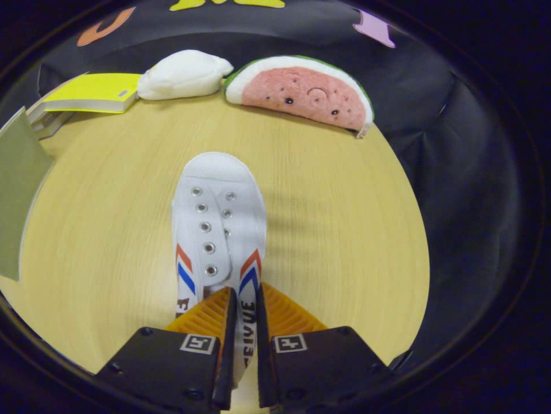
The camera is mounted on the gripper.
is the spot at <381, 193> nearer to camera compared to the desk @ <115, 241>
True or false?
False
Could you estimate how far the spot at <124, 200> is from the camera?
0.157 metres
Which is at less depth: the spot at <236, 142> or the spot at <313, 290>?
The spot at <313, 290>
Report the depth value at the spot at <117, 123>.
0.210 metres
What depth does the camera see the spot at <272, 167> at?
0.239 metres
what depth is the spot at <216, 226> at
0.138 metres
